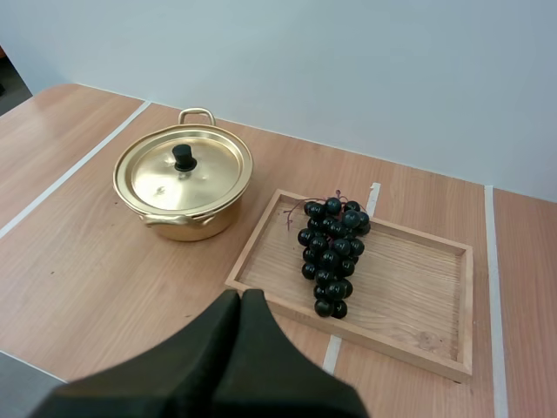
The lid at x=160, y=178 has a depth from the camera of 40.9 cm.
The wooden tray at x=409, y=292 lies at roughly 39.1 cm from the camera.
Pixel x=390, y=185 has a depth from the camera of 51.5 cm.
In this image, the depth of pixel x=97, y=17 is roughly 55.2 cm.
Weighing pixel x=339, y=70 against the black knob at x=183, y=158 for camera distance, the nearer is the black knob at x=183, y=158.
